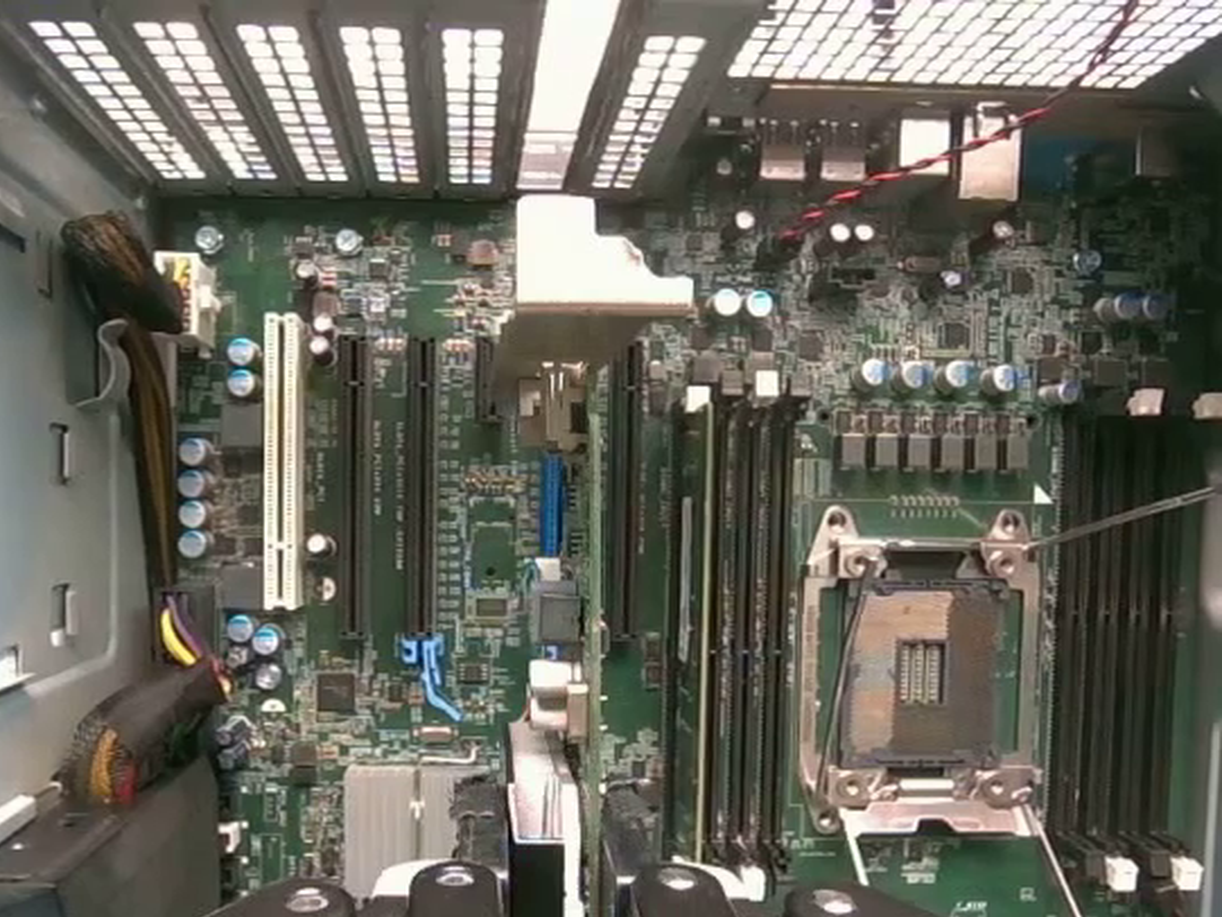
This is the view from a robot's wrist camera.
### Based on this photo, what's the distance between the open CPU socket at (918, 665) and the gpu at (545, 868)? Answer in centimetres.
19.6

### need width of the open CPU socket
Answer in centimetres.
7.7

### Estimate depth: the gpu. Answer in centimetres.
12.7

